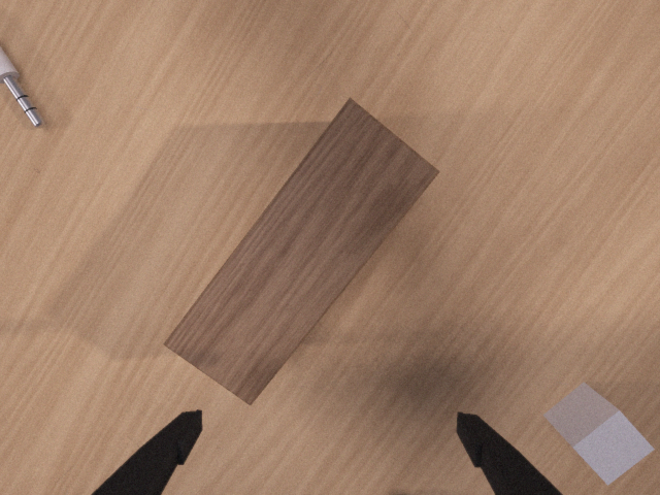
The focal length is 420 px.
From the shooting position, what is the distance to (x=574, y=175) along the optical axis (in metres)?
0.249

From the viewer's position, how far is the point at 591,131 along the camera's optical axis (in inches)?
9.64

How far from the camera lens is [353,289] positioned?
259 mm

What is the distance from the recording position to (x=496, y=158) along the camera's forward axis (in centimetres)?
24.7

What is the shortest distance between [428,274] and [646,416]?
0.173m

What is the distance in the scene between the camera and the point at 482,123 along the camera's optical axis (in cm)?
24.4

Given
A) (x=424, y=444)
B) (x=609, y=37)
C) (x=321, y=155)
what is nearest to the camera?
(x=321, y=155)

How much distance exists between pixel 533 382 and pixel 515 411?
0.023 metres

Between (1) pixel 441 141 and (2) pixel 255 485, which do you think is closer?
(1) pixel 441 141

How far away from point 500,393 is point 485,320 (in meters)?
0.051

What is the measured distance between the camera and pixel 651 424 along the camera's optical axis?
0.275 meters

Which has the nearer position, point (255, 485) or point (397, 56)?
point (397, 56)

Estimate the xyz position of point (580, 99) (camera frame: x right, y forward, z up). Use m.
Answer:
(0.143, 0.242, 0.085)

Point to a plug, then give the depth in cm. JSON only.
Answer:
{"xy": [18, 91], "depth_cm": 23.0}

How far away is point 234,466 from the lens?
0.910ft

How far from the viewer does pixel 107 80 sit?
9.37 inches

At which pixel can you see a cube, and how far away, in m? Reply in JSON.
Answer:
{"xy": [598, 432], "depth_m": 0.239}

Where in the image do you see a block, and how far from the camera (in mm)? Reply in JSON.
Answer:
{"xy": [301, 253], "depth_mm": 181}

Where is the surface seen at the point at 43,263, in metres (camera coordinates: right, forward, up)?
(-0.173, 0.255, -0.010)

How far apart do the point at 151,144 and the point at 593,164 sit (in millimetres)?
258
